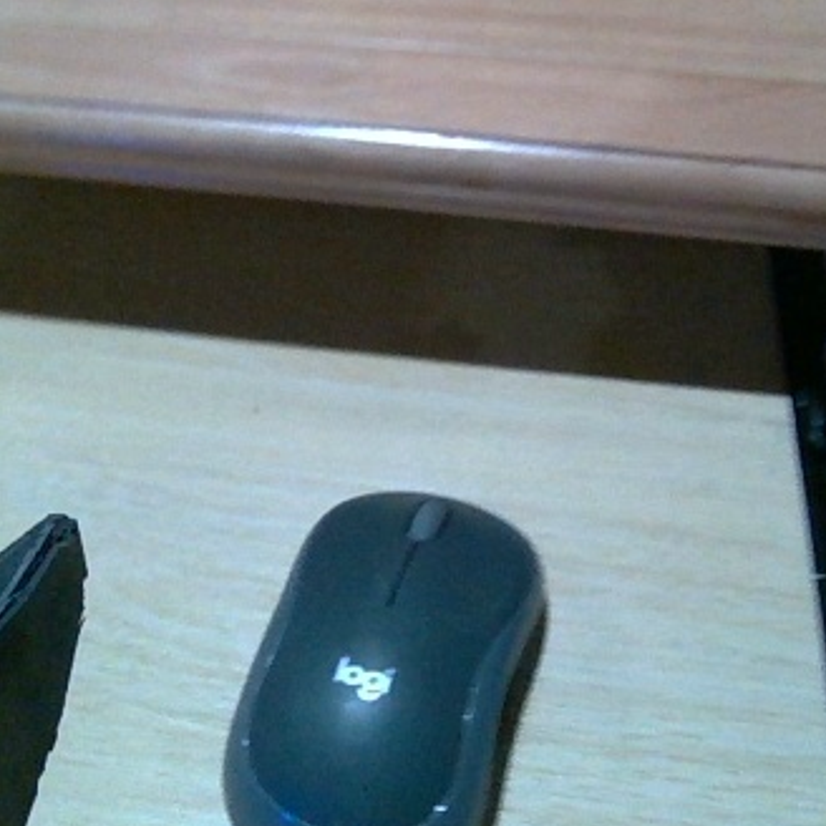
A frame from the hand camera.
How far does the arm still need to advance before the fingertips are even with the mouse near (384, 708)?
Around 5.8 cm
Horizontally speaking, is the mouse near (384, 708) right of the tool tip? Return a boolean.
False
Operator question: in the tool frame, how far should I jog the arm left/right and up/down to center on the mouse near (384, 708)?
Left 1.2 cm and down 9.3 cm
